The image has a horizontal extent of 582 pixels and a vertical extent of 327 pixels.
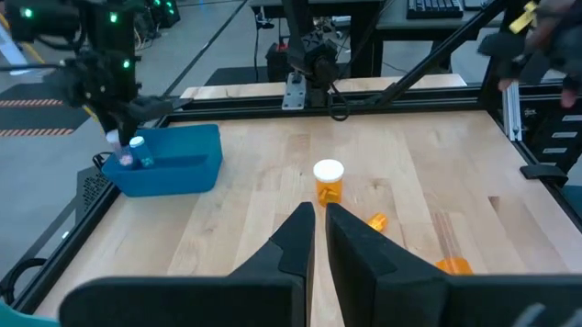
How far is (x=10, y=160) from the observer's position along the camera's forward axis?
7.148 ft

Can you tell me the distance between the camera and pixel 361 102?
653mm

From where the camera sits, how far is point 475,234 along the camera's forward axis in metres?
0.404

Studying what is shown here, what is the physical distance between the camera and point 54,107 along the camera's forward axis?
2.786m

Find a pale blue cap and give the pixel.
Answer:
(137, 142)

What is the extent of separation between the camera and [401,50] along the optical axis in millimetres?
2498

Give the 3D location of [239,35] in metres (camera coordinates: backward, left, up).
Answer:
(-3.773, 0.659, 1.625)

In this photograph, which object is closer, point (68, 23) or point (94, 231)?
point (68, 23)

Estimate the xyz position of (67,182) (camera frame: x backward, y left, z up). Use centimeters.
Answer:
(-191.6, 144.9, -12.2)

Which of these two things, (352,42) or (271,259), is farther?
(352,42)

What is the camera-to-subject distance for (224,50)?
3405mm

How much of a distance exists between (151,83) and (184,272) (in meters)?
2.986

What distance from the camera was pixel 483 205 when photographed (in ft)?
1.444

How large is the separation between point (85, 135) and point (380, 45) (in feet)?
7.760

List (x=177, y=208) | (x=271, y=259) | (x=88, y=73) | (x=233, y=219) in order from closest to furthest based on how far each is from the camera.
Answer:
(x=271, y=259) → (x=88, y=73) → (x=233, y=219) → (x=177, y=208)

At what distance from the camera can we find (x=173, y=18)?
448.1cm

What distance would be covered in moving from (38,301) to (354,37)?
966mm

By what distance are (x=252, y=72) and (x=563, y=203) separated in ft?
8.943
